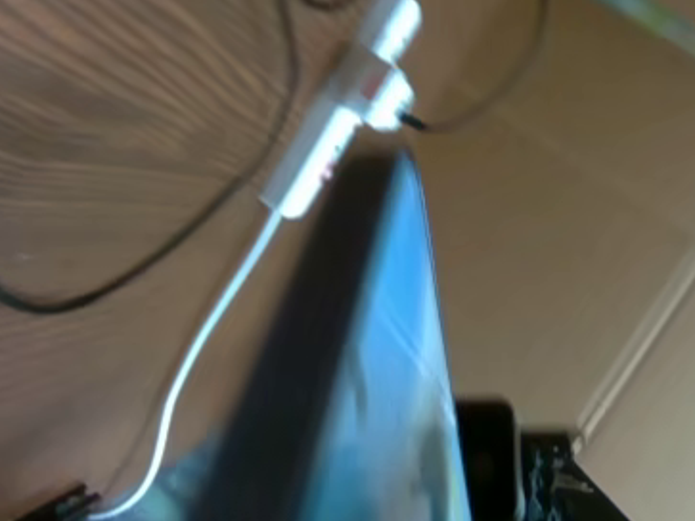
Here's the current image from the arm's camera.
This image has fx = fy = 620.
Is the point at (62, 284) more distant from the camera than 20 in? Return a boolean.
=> false
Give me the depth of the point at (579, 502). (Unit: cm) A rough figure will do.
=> around 7 cm
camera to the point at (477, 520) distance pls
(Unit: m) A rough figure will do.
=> around 0.20 m
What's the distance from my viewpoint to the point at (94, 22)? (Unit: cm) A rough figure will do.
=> around 27 cm
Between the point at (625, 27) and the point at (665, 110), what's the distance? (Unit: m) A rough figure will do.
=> around 0.13 m
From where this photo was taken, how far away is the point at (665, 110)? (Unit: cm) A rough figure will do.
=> around 82 cm
